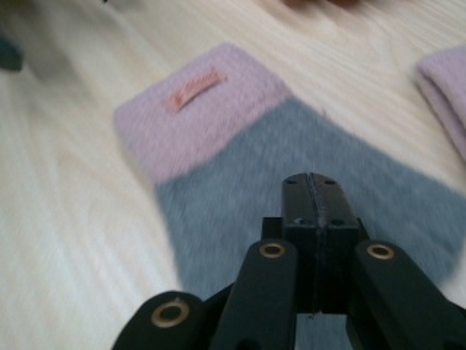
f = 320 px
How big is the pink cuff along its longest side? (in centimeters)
8.4 cm
